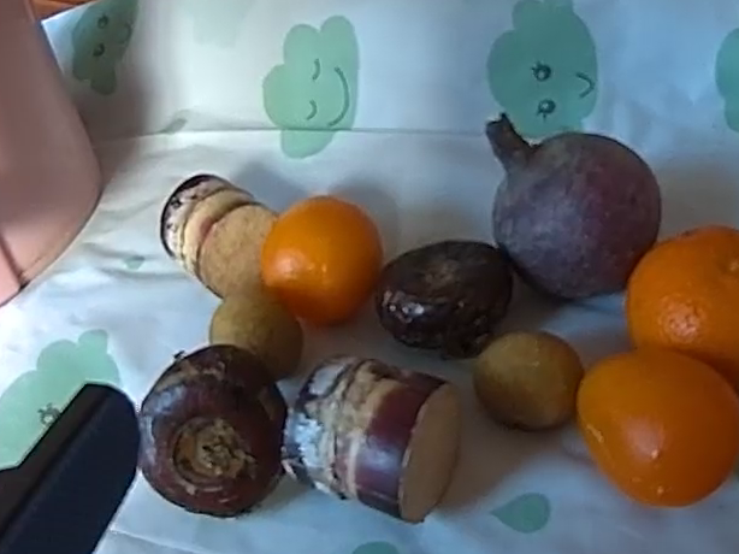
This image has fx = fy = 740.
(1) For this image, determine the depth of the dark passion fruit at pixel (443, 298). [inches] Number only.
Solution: 7.4
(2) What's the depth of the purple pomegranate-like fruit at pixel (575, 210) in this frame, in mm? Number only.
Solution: 194
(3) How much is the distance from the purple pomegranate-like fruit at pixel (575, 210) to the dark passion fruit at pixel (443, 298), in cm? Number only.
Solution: 4.2
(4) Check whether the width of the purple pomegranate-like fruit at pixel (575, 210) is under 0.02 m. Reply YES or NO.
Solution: NO
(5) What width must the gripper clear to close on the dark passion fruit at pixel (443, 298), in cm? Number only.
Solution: 3.6
